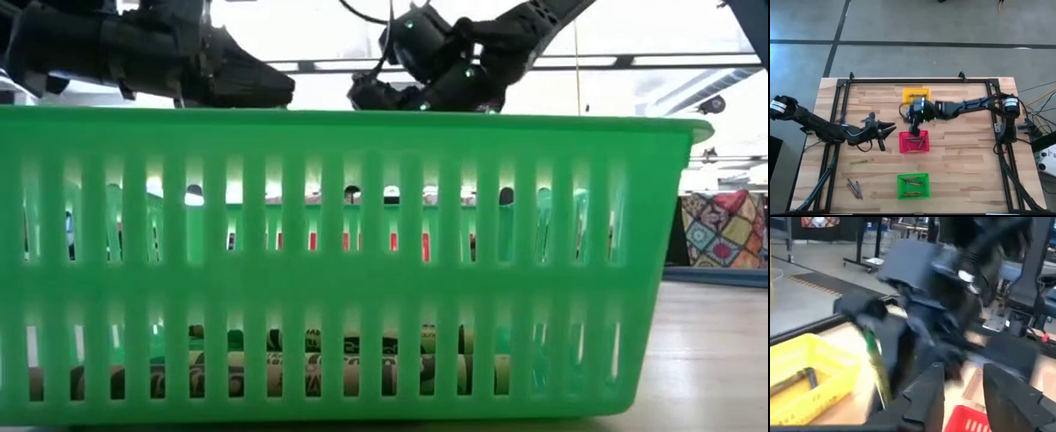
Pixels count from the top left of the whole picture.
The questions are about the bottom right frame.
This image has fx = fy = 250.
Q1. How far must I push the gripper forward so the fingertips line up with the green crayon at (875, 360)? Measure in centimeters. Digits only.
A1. 8.3

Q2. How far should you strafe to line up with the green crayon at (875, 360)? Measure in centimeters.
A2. left: 6.4

